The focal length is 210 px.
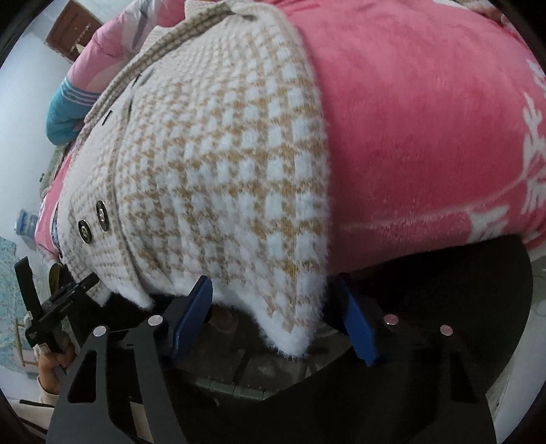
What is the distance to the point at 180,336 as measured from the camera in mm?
71

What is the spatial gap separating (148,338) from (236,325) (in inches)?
25.05

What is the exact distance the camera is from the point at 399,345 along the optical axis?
5.5cm

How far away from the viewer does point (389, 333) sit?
0.203 feet

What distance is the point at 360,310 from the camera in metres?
0.079

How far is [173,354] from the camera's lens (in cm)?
6.0

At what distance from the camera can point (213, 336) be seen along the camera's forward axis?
0.647 metres

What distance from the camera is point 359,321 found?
76mm

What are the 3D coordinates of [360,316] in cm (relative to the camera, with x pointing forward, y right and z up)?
(7.7, 3.7, -3.8)

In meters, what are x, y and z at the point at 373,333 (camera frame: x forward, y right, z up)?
(0.064, 0.038, -0.040)

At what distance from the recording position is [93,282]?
0.234 m

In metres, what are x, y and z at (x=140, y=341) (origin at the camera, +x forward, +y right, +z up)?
(0.058, -0.048, -0.043)

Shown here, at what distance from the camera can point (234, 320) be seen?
2.077 ft
